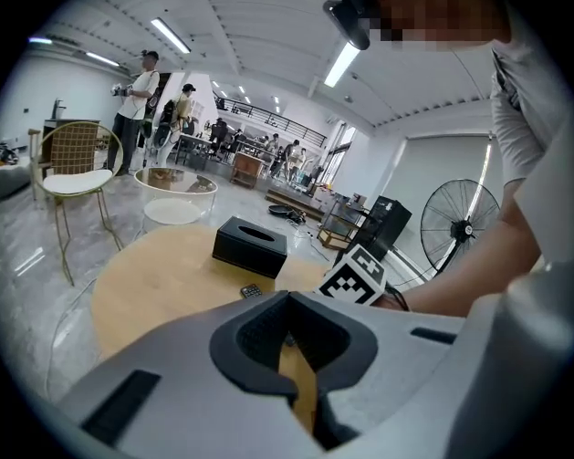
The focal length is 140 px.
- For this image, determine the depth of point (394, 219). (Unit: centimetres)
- Its depth is about 157cm.
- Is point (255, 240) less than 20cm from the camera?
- No
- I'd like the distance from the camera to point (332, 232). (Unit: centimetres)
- I'd say 228cm.
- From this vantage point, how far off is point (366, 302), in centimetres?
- Maybe 14cm.
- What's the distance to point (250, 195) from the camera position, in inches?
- Maybe 110in.
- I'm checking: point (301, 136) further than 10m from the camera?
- No
